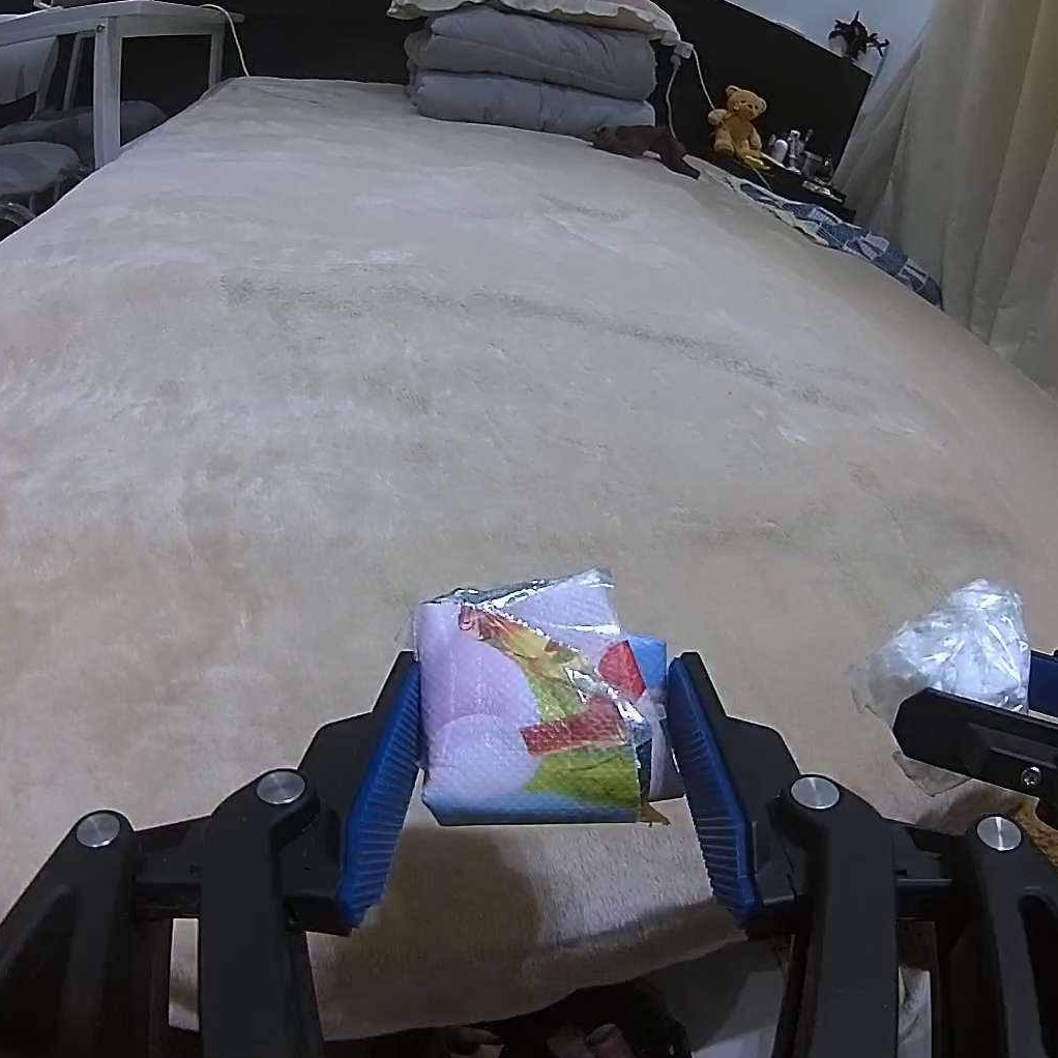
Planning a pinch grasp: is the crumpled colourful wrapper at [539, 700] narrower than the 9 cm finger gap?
yep
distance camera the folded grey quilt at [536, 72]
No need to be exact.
I'd say 124 cm.
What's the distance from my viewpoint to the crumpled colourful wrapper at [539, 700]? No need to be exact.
11 cm or so.
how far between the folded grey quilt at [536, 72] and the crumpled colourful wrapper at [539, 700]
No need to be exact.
I get 155 cm.
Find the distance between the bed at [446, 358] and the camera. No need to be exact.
I'd estimate 35 cm.
